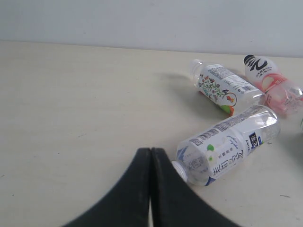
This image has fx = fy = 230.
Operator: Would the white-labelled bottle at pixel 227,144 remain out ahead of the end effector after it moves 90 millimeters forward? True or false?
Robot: True
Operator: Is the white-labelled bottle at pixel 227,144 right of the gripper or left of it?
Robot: right
